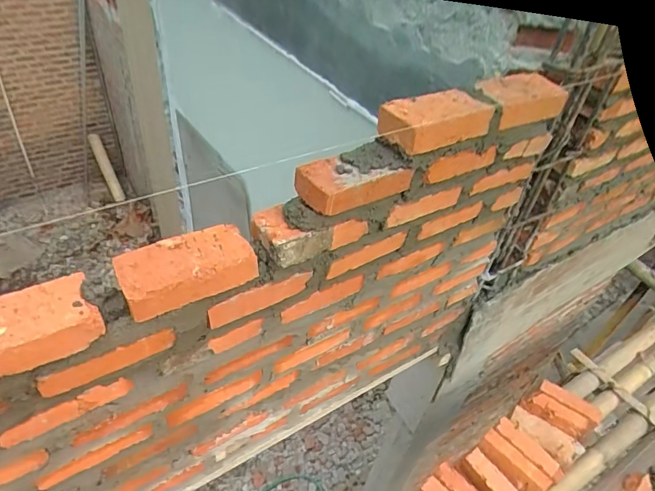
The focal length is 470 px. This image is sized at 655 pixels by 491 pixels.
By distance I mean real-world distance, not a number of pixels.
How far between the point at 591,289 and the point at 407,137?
1.47 m

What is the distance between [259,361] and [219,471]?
0.33 m

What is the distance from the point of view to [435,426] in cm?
162.8

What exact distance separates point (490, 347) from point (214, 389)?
939mm

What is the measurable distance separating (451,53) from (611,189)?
1.929 feet

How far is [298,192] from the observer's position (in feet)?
2.09

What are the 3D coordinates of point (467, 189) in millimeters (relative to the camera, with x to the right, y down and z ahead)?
(228, -92, 762)

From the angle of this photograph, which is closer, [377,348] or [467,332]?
[377,348]

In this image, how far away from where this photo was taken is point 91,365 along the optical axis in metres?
0.54

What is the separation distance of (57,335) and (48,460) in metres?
0.24

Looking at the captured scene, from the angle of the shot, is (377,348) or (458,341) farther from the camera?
(458,341)

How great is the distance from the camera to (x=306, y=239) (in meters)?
0.62

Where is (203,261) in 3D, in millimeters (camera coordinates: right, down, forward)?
(-151, 19, 566)

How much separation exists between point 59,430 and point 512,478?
96.9 cm

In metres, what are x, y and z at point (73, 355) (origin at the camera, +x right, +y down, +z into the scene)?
(-0.282, 0.122, 0.518)

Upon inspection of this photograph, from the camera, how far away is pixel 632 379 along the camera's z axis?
5.097 feet

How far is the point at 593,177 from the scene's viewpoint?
3.432ft

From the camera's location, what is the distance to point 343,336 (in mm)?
857

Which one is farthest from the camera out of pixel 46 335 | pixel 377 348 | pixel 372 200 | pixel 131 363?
pixel 377 348

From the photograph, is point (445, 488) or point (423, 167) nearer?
point (423, 167)

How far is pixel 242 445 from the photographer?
912mm

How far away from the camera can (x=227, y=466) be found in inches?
36.46

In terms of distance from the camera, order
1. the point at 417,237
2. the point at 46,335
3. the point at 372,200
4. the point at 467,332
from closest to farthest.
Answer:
the point at 46,335
the point at 372,200
the point at 417,237
the point at 467,332
